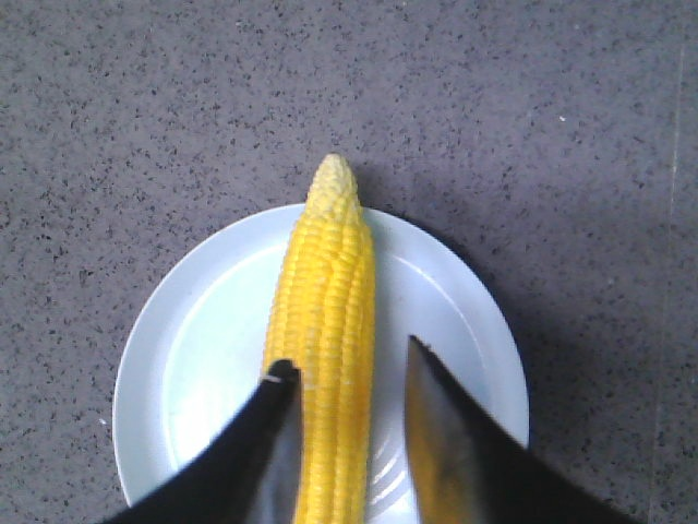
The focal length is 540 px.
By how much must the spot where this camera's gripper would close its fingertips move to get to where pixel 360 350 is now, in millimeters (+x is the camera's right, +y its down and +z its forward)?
(3, 9, 100)

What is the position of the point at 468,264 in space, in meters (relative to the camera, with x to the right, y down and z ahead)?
(0.060, 0.007, 0.261)

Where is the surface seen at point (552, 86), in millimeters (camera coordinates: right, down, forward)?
(105, -82, 274)

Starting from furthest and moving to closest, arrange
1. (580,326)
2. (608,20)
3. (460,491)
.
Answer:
(608,20) > (580,326) > (460,491)

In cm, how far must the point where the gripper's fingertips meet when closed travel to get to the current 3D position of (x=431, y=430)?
3.0

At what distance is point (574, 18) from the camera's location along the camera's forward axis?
0.281 metres

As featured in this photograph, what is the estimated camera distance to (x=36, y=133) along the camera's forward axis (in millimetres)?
310

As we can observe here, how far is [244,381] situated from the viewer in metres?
0.262

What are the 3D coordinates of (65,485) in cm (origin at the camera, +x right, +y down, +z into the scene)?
(-13.7, 11.5, 26.5)

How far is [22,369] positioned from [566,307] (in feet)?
0.899

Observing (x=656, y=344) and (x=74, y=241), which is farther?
(x=74, y=241)

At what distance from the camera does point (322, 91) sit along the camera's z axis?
11.47 inches

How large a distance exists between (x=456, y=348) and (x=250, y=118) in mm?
163

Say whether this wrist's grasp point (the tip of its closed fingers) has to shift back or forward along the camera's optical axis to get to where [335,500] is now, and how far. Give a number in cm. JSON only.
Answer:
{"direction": "forward", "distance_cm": 8.6}

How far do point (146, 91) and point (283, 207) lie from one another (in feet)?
0.387

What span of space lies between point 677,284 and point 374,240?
0.139 metres

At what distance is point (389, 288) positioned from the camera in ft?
0.858

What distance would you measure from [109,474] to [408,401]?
0.214m

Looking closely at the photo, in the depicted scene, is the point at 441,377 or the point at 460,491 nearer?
the point at 460,491

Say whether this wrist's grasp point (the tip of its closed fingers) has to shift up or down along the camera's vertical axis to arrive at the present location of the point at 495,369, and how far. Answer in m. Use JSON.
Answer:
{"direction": "down", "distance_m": 0.020}

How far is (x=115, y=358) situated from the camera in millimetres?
275

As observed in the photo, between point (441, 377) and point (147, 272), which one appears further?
point (147, 272)

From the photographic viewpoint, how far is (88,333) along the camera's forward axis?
0.280m

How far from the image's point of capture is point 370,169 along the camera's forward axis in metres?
0.278

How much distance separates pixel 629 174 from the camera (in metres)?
0.260

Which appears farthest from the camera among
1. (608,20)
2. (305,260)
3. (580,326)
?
(608,20)
